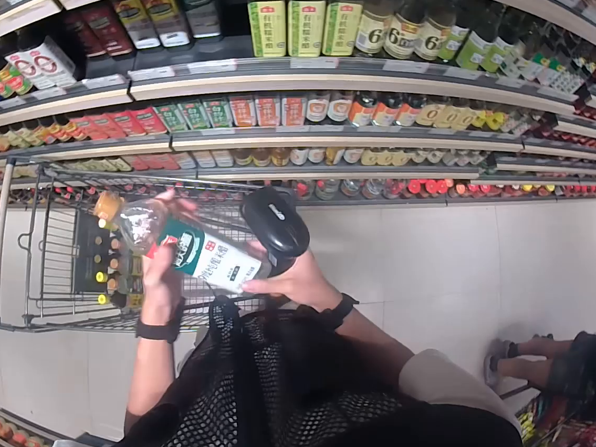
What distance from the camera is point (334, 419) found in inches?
9.86

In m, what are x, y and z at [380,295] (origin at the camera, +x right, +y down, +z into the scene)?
(0.417, 0.349, 1.539)

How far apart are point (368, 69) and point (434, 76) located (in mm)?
164

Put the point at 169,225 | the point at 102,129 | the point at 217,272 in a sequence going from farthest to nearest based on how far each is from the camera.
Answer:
the point at 102,129, the point at 217,272, the point at 169,225

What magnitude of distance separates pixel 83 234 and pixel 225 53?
27.44 inches

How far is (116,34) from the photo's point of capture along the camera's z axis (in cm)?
49.3

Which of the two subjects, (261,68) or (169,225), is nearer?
(169,225)

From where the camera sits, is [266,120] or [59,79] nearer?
[59,79]

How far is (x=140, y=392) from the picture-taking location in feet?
1.212

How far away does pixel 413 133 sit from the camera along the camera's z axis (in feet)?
2.967

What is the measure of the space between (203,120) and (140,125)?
176 millimetres

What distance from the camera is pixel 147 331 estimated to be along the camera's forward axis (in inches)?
15.03

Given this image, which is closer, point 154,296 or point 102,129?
point 154,296

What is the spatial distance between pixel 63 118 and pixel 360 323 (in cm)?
86.3

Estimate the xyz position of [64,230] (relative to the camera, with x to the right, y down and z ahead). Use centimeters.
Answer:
(-67.3, 3.2, 77.0)

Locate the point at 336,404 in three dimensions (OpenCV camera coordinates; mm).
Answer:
(47, 177, 283)

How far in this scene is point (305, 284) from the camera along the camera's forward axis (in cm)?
44.7

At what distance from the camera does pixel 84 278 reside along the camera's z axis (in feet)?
2.712

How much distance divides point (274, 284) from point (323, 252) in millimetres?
1003

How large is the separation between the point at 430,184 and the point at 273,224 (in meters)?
1.210

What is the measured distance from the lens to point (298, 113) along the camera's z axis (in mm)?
788

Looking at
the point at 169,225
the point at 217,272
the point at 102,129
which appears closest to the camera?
the point at 169,225

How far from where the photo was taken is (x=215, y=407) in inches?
10.41
